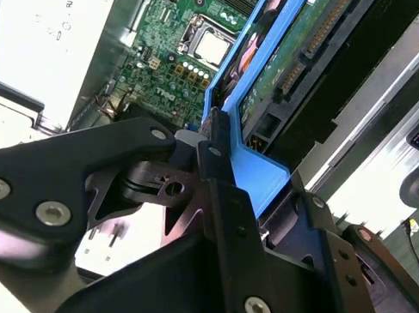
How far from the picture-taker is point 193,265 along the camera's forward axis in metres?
0.076

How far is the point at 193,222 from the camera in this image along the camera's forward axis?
0.313ft

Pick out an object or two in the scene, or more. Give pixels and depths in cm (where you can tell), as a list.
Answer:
- disk (293, 61)
- circuit board (177, 50): 42.1 cm

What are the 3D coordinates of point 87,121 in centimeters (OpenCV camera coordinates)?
(-13.4, -3.8, 38.0)

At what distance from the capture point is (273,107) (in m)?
0.129

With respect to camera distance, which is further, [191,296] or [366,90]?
[366,90]

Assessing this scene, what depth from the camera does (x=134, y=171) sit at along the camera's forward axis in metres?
0.104

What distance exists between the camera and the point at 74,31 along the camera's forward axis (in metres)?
0.282

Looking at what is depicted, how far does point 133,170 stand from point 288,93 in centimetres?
6.3

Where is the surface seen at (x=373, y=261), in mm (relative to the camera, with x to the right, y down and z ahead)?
(52, 33, 104)

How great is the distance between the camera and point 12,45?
0.289 meters

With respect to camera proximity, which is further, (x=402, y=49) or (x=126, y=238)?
(x=126, y=238)

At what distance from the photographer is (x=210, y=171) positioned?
104mm

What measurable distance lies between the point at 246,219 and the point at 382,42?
77 mm

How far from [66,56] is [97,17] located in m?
0.044

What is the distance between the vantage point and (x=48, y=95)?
1.019ft

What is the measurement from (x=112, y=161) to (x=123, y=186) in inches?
0.66
